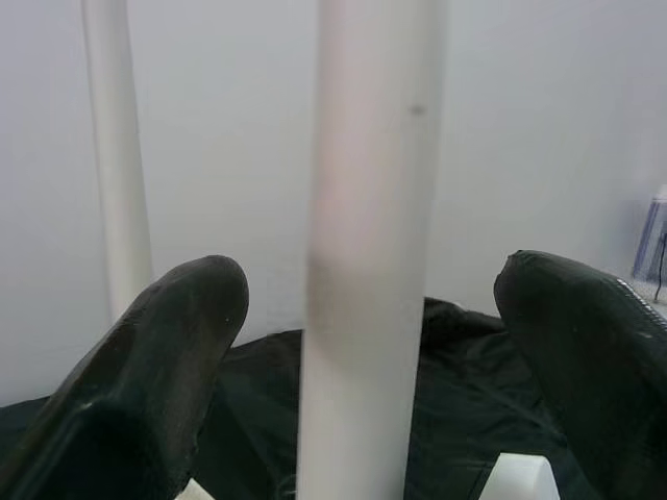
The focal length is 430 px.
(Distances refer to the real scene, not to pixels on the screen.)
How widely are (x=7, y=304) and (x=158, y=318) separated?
41.2 cm

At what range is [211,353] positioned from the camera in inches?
3.25

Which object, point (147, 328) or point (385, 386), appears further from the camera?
point (385, 386)

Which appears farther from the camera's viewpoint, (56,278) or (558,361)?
(56,278)

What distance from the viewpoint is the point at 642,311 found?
0.065m

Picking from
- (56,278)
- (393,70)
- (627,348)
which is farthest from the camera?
(56,278)

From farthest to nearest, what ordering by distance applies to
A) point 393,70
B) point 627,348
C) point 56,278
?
point 56,278, point 393,70, point 627,348

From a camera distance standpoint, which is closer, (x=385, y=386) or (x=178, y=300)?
(x=178, y=300)

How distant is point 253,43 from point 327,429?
0.457 metres

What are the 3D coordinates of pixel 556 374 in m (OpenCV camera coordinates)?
(0.041, 0.023, 0.079)

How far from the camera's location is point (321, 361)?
0.106 metres

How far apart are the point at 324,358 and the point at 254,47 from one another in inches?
17.62

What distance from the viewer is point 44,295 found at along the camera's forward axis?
0.393m

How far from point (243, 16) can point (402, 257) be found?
0.440 m

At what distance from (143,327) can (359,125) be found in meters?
0.055

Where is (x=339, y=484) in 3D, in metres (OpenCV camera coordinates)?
(0.000, 0.056, 0.100)

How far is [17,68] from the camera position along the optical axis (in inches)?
13.78

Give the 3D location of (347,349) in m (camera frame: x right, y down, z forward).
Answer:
(0.002, 0.023, 0.096)

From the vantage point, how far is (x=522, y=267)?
0.306 ft

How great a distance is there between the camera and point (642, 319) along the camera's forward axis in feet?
0.209

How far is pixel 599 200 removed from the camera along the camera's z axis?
0.839m

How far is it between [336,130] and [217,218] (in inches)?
16.28

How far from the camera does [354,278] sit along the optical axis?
0.092m
